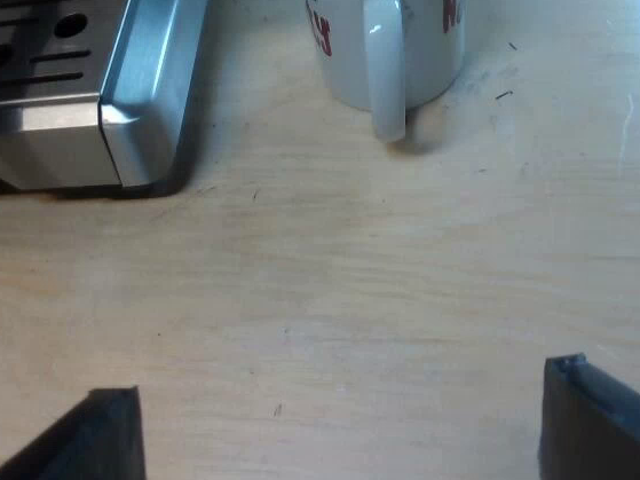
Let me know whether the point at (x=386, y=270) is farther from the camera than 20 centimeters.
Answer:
Yes.
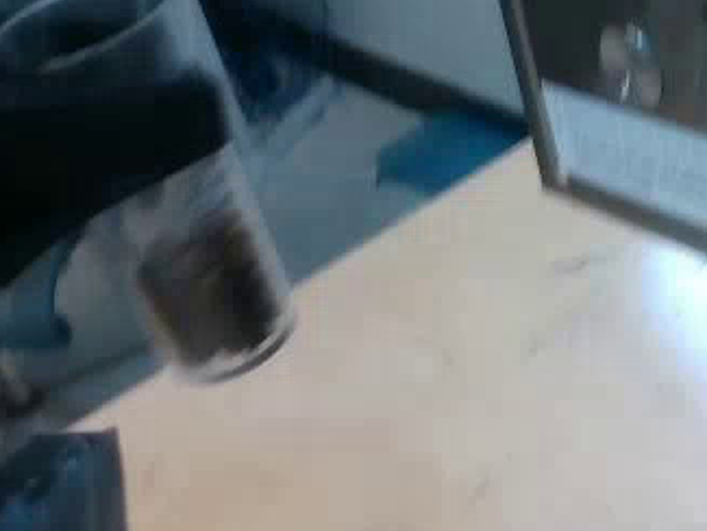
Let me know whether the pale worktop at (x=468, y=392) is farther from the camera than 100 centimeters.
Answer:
No.
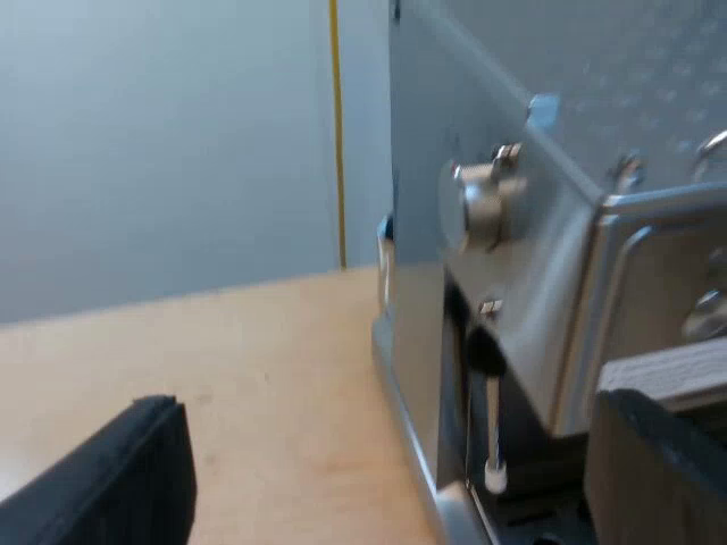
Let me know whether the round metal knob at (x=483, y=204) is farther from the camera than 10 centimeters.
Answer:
Yes.
